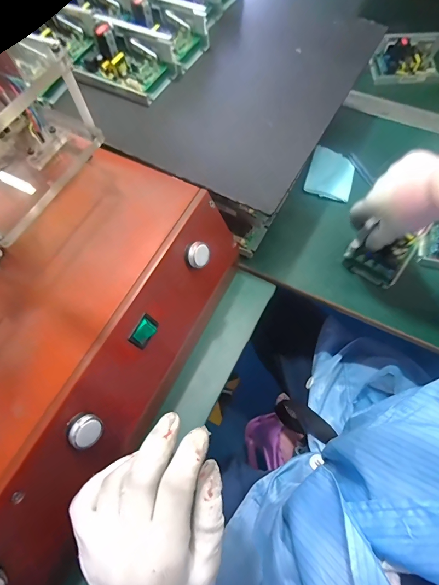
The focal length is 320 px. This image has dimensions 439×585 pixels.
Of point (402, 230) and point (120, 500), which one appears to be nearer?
point (120, 500)

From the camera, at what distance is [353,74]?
45.2 cm

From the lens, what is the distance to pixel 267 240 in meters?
0.50

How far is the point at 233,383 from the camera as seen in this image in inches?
45.27

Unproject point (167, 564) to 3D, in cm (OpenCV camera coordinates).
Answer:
(-3.0, 15.8, 18.6)

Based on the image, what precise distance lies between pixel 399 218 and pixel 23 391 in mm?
413

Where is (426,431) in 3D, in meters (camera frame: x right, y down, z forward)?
(0.159, 0.106, 0.245)

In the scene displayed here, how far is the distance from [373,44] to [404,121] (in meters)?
0.18

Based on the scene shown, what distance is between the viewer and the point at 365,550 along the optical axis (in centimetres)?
20.5

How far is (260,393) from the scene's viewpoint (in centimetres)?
114.3

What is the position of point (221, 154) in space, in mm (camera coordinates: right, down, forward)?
(3, -184, 426)

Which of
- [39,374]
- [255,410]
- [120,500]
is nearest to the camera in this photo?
[120,500]

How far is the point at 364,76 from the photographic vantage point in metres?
0.67

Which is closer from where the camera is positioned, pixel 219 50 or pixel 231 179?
pixel 231 179

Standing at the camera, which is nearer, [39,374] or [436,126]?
[39,374]

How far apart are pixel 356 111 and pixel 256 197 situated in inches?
15.12

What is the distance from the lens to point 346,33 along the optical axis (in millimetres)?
484

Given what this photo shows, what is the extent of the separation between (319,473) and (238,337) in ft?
0.65

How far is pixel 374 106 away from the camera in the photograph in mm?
601

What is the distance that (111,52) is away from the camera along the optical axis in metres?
0.44

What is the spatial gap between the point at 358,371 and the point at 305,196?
0.989 feet

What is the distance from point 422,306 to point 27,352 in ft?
1.61

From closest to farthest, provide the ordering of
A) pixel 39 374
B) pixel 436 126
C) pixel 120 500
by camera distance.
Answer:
pixel 120 500, pixel 39 374, pixel 436 126
